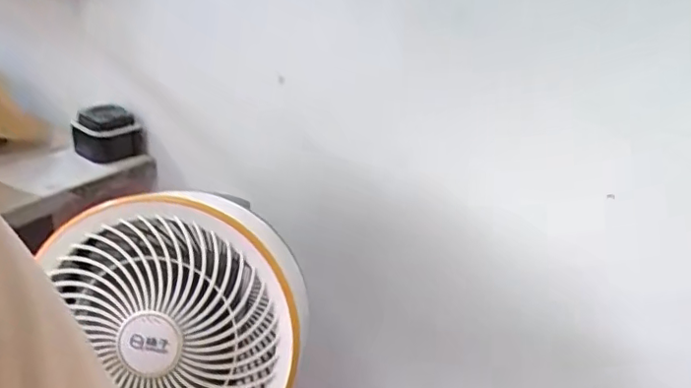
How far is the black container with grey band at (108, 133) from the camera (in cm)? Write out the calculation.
Endpoints: (71, 133), (145, 133)
True size ≈ 10.2 cm
Size in the image = 145 - 71 = 74 px
Focal length ≈ 550 px
Depth = focal length * true size / size in the image = 550 * 10.2 / 74 = 75.8 cm
